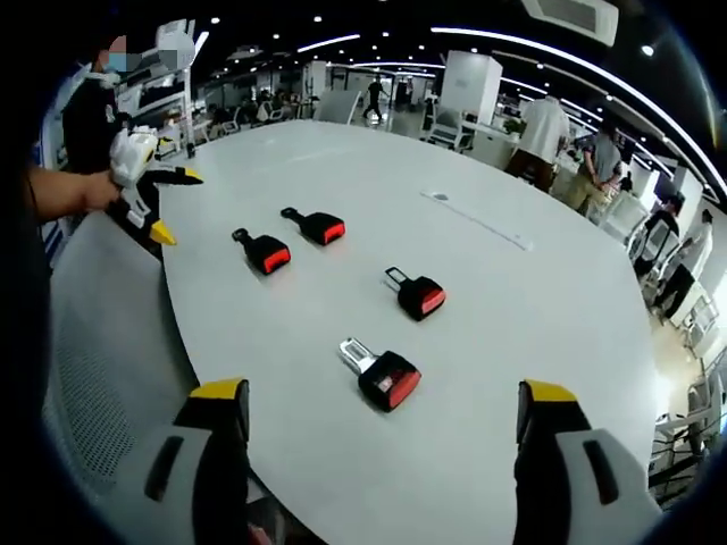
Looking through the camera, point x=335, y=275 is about 342 millimeters away.
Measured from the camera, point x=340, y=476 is 161 millimeters away.
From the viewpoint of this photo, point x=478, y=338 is 281 millimeters away.
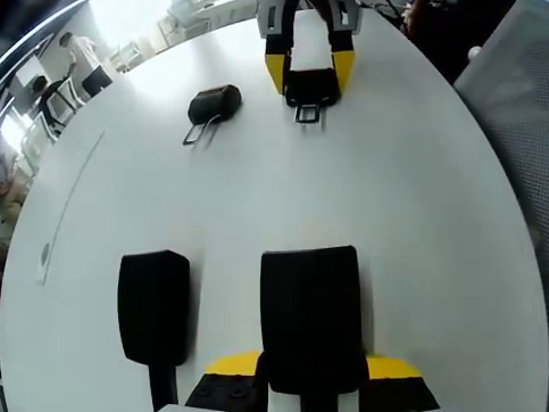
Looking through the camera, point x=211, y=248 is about 164 millimeters away.
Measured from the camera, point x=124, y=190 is 232 millimeters away.
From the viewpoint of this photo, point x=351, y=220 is 150 millimeters away.
